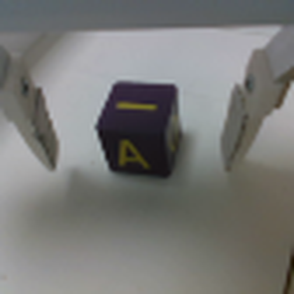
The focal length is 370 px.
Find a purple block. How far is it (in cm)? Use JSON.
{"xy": [138, 134], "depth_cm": 17.0}
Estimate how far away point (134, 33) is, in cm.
28.1
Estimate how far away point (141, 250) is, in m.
0.169
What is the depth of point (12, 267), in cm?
17.0
